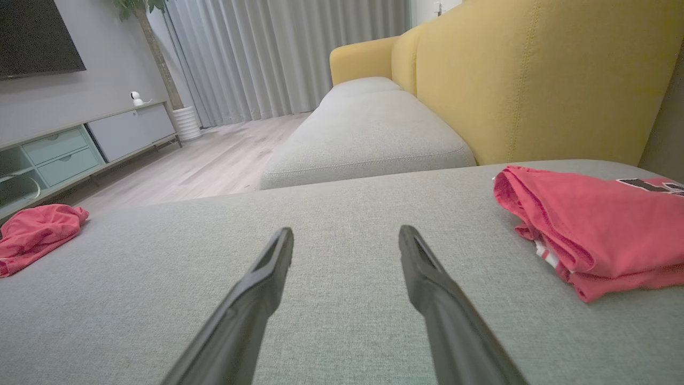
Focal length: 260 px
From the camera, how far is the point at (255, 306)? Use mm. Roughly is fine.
74 millimeters
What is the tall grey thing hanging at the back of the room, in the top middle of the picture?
A curtain
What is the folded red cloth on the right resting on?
The grey sofa seat
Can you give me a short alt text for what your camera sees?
A gripper's two fingers reach over a grey sofa seat with red cloth items on either side, in a living room.
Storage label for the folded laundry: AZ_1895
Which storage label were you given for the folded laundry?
The label for the folded laundry is AZ_1895.
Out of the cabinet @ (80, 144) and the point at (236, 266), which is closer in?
The point at (236, 266)
